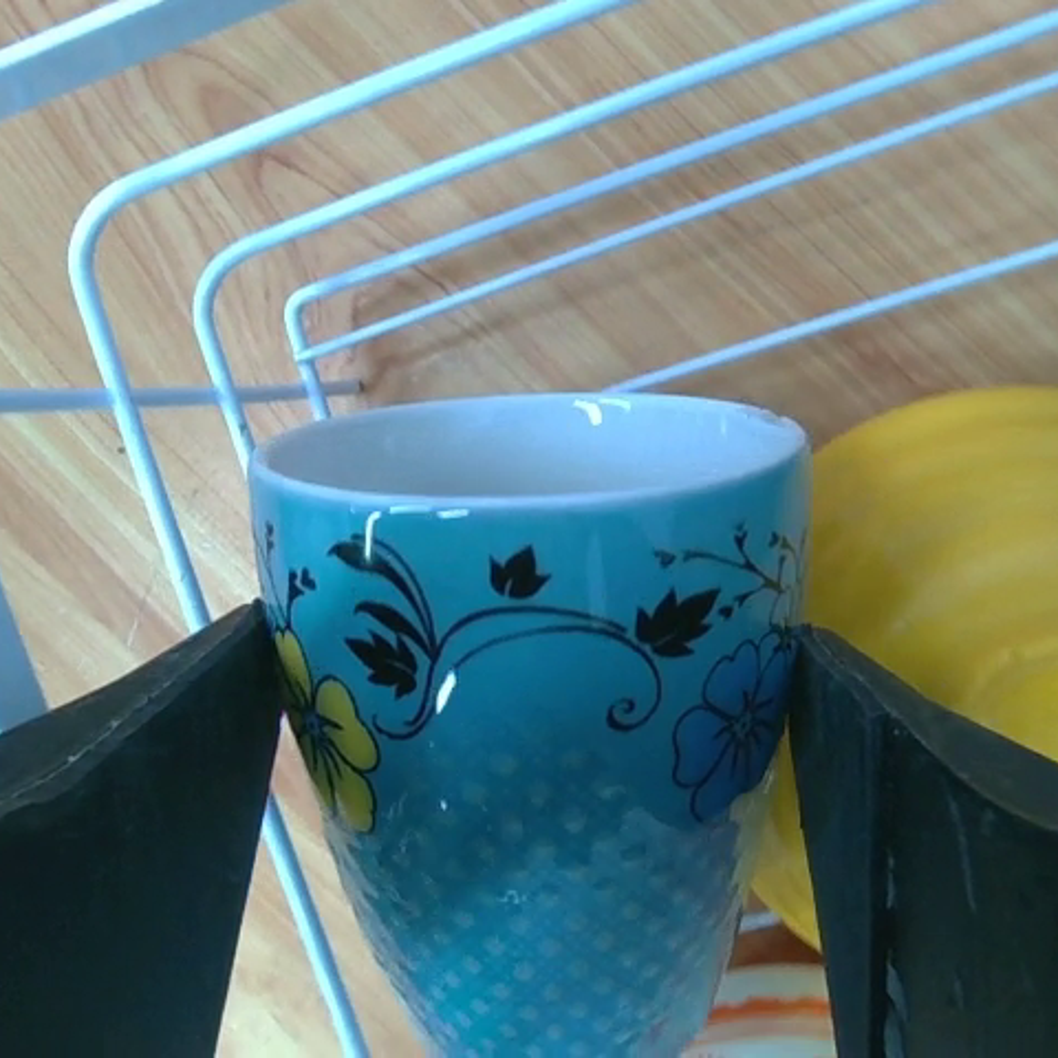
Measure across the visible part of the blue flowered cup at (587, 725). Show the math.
Real span ≈ 6.7 cm
Edge pixels: (289, 725), (783, 725)
Span in pixels = 783 - 289 = 494 px
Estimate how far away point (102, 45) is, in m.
0.11
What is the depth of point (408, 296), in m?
0.22
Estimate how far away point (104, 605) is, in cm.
24.3
